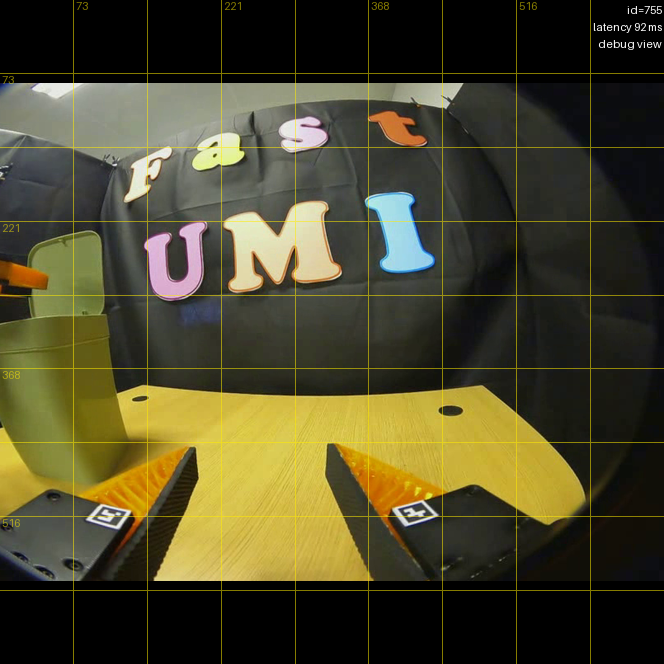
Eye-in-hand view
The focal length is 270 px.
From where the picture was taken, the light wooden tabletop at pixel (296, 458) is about 38.2 cm away.
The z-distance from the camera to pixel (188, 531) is 18.4 cm.
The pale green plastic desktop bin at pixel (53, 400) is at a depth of 18.1 cm.
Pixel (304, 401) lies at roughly 66.7 cm from the camera.
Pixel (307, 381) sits 81.7 cm from the camera.
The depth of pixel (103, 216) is 86.0 cm.
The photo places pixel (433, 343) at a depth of 78.1 cm.
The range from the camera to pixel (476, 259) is 76.2 cm.
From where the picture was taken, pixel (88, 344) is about 25.9 cm away.
